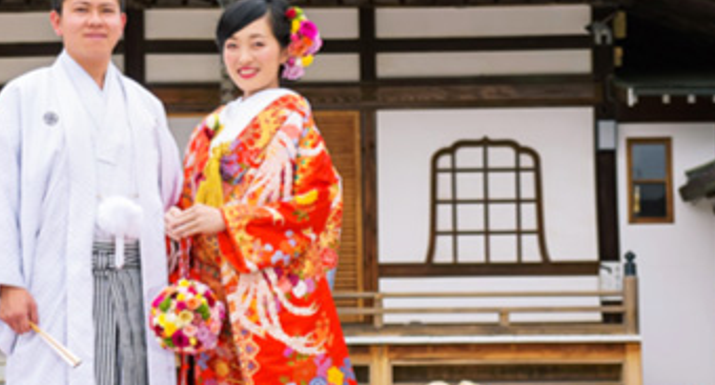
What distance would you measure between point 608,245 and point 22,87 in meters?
9.18

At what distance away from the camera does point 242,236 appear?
4084mm

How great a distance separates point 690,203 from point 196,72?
13.2 ft

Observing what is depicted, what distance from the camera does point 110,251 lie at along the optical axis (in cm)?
417

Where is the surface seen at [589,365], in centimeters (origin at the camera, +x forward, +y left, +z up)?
(1234, -171, -128)

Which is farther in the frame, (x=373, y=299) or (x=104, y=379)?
(x=373, y=299)

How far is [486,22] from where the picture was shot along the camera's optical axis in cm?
1293

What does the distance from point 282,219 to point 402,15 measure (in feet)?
29.3

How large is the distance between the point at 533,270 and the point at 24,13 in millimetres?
4446

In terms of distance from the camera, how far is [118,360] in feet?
13.5

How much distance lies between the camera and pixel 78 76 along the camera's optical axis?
4249 millimetres

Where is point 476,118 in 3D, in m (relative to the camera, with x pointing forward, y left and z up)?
(12.90, -0.91, 0.57)

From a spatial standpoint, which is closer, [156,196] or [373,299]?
[156,196]

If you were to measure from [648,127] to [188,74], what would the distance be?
369cm

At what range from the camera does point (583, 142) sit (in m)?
12.9

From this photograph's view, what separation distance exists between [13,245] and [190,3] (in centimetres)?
844

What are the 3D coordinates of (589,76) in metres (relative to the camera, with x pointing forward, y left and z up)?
(12.91, -1.78, 0.89)

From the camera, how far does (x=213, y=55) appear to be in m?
12.9

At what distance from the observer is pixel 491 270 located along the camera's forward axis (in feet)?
41.9

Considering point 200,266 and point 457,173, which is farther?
point 457,173

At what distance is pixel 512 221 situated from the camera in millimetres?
12847
